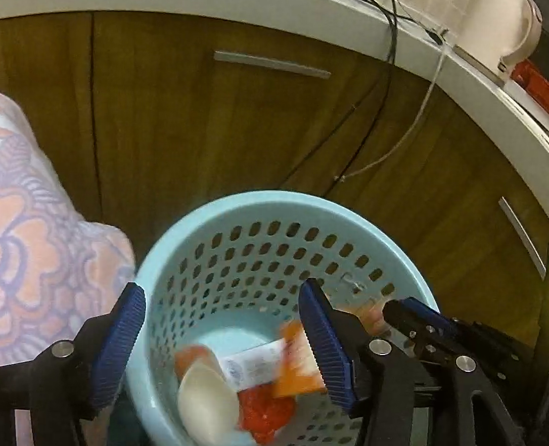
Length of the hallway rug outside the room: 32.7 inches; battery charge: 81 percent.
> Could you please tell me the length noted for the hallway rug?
32.7 inches
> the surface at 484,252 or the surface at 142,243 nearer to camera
Closer: the surface at 484,252
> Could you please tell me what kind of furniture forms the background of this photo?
Brown wooden cabinets with a pale countertop
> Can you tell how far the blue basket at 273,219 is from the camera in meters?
It's 0.296 m away.
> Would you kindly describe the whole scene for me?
A pale blue round basket with holes in its sides holds several items, including a rounded off-white object and some red and orange ones. Dark gripper fingers reach in from the lower edge of the photo. Behind the basket are brown wooden cabinet fronts under a pale countertop with hanging cables, and patterned fabric is visible on the left.
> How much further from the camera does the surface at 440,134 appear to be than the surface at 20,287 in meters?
by 0.292 m
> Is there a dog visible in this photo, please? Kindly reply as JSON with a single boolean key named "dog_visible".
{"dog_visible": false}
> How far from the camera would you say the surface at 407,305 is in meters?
Around 0.214 m.
